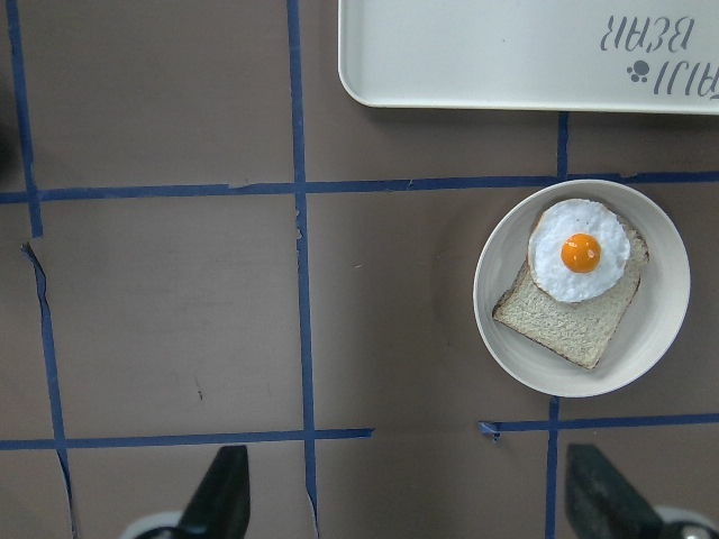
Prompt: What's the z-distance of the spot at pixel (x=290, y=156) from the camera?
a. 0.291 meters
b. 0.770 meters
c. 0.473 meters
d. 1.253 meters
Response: c.

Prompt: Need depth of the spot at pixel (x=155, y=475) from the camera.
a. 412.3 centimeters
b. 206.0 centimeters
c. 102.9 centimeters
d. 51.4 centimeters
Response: d.

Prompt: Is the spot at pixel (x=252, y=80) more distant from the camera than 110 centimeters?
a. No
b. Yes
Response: a.

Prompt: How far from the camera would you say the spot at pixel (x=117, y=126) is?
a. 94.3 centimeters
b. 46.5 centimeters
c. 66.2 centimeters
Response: b.

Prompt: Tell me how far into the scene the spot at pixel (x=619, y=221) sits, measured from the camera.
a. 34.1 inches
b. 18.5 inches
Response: b.

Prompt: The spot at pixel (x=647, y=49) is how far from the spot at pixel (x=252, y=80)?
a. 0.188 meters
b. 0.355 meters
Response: b.

